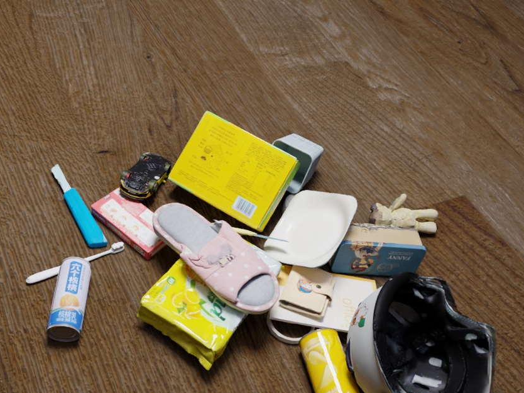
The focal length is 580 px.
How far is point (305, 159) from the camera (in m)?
1.154
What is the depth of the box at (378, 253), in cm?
109.9
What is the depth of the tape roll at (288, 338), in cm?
101.3
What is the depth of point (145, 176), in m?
1.129
